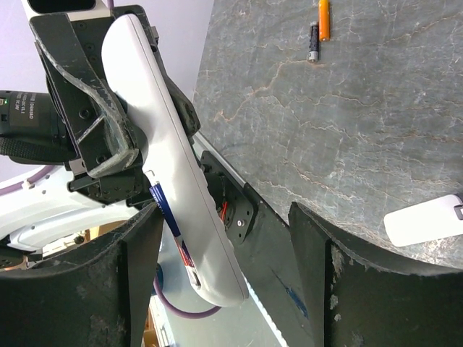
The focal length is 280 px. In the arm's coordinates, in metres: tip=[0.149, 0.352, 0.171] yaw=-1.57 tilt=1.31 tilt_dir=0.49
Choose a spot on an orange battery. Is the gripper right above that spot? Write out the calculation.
Orange battery: pixel (323, 34)
Going straight down, the gripper lands at: (398, 207)
Error right in the picture ≈ -0.054 m
Error up in the picture ≈ 0.182 m
Picture right, in the arm's axes = (cos(yaw), sin(yaw)) = (cos(-1.57), sin(-1.57)) = (0.001, -1.000)
Picture up, in the arm's axes = (-sin(yaw), cos(yaw)) = (1.000, 0.001)
Move = error right × picture right + error up × picture up = -0.054 × (0.001, -1.000) + 0.182 × (1.000, 0.001) = (0.182, 0.054) m
Target = tip + move = (0.149, 0.352) + (0.182, 0.054) = (0.331, 0.406) m
Length of the move = √(0.182² + 0.054²) = 0.190 m
Lined up (within 0.02 m)? 0.190 ≥ 0.02, so no
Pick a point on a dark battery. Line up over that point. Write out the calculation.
Dark battery: pixel (314, 50)
Going straight down, the gripper lands at: (398, 207)
Error right in the picture ≈ -0.069 m
Error up in the picture ≈ 0.171 m
Picture right, in the arm's axes = (cos(yaw), sin(yaw)) = (cos(-1.57), sin(-1.57)) = (0.001, -1.000)
Picture up, in the arm's axes = (-sin(yaw), cos(yaw)) = (1.000, 0.001)
Move = error right × picture right + error up × picture up = -0.069 × (0.001, -1.000) + 0.171 × (1.000, 0.001) = (0.171, 0.069) m
Target = tip + move = (0.149, 0.352) + (0.171, 0.069) = (0.320, 0.421) m
Length of the move = √(0.171² + 0.069²) = 0.184 m
Lined up before moving (within 0.02 m)? 0.184 ≥ 0.02, so no
